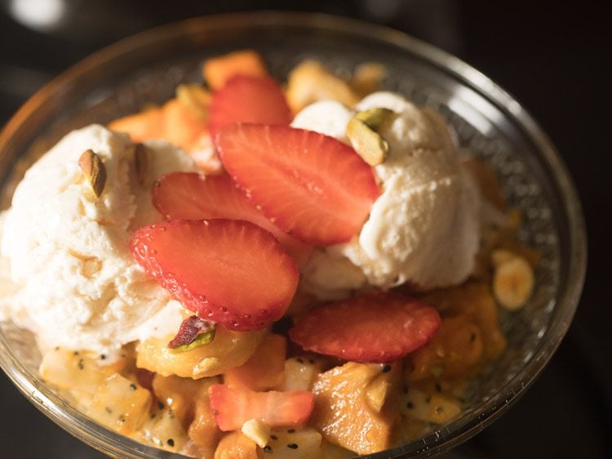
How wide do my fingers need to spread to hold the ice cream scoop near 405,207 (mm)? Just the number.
49
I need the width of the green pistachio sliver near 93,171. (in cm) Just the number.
0.5
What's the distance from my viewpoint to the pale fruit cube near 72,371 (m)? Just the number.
0.280
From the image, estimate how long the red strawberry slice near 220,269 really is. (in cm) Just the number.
3.8
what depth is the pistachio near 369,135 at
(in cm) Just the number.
28.4
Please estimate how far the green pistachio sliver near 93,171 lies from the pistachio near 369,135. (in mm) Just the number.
65
